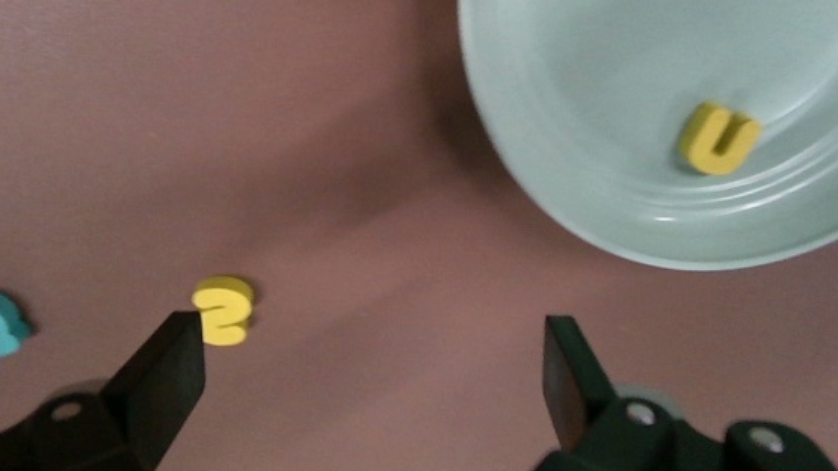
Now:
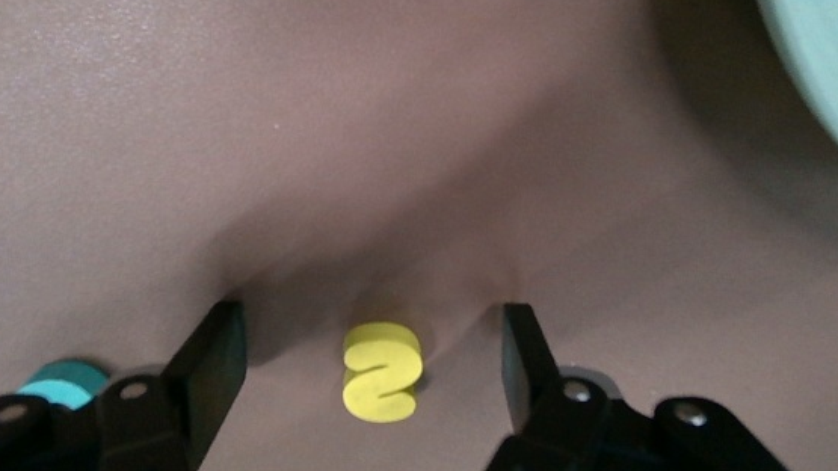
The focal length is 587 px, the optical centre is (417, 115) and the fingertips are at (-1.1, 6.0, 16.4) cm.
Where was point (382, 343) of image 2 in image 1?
[224, 291]
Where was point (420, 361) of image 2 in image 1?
[250, 306]
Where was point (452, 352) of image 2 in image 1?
[275, 302]
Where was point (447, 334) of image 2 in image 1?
[273, 291]
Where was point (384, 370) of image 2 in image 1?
[222, 309]
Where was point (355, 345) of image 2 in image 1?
[204, 290]
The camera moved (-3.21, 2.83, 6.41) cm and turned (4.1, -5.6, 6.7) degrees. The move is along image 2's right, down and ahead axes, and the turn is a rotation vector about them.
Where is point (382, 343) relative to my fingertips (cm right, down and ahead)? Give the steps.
Same point in image 1: (224, 291)
Lens distortion: small
Without the rotation = (224, 291) rotated by (-4.1, 5.6, -6.7) degrees = (306, 351)
Parallax in x = 306 - 382 = -76 px
Pixels from centre = 306 - 417 = -111 px
Depth = (focal length * move right - pixels from centre * move ahead) / parallax = (587 * (-3.21) - (-111) * 6.41) / (-76) = (-1884.27 - (-711.51)) / (-76) = -1172.76 / (-76) = 15.4 cm
Right of the camera = (x - centre x) * depth / focal length = (382 - 417) * 15.4 / 587 = -0.9 cm
Down from the camera = (y - centre y) * depth / focal length = (343 - 115) * 15.4 / 587 = 6.0 cm
From the fingertips = (right, down, depth) - fingertips = (-0.9, 6.0, 15.4) - (-1.1, 6.0, 16.4) = (0.2, 0.0, -1.0) cm
Between the fingers? yes
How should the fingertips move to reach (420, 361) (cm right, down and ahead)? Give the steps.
Same point in image 1: (250, 306)
Lens distortion: small
Without the rotation = (250, 306) rotated by (-4.1, 5.6, -6.7) degrees = (333, 364)
Parallax in x = 333 - 420 = -87 px
Pixels from centre = 333 - 417 = -84 px
Depth = (focal length * move right - pixels from centre * move ahead) / parallax = (587 * (-3.21) - (-84) * 6.41) / (-87) = (-1884.27 - (-538.44)) / (-87) = -1345.83 / (-87) = 15.5 cm
Right of the camera = (x - centre x) * depth / focal length = (420 - 417) * 15.5 / 587 = 0.1 cm
Down from the camera = (y - centre y) * depth / focal length = (361 - 115) * 15.5 / 587 = 6.5 cm
From the fingertips = (right, down, depth) - fingertips = (0.1, 6.5, 15.5) - (-1.1, 6.0, 16.4) = (1.2, 0.5, -0.9) cm
Between the fingers? yes
